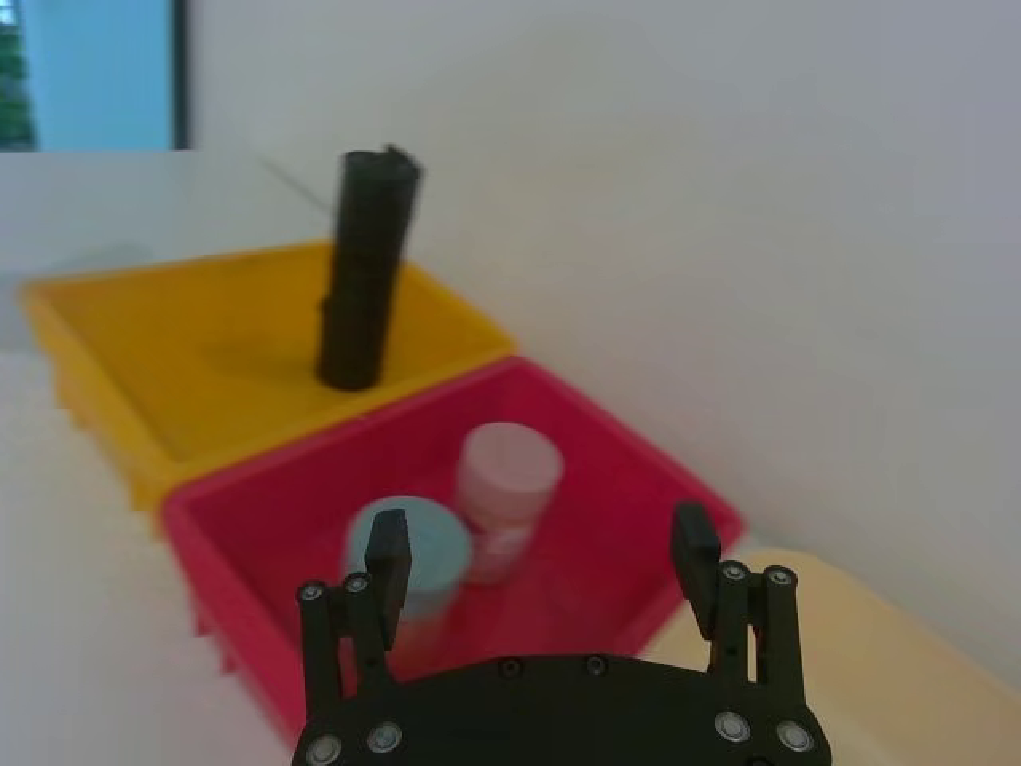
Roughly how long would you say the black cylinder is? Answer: 16.3cm.
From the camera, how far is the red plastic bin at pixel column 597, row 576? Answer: 37.8cm.
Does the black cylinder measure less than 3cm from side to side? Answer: No.
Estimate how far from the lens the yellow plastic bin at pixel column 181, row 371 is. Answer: 42.0cm.
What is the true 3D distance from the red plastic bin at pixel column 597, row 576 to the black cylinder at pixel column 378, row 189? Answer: 26.3cm.
